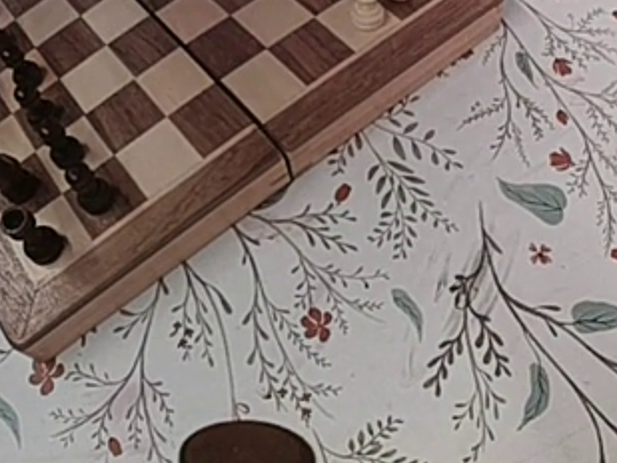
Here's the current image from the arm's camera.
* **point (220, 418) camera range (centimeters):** 27.2
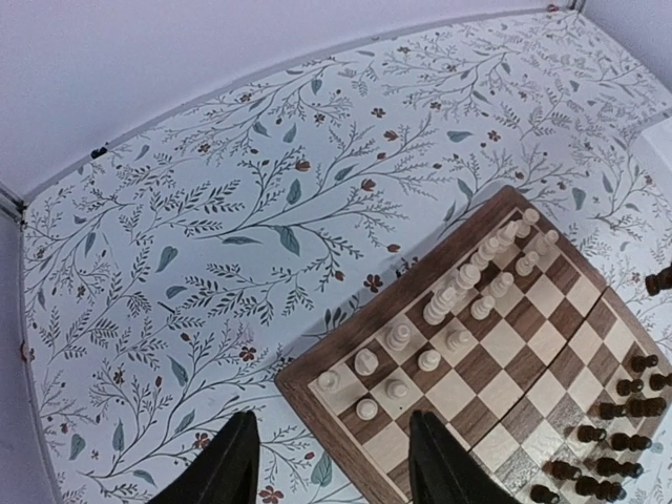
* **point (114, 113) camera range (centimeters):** 41.0
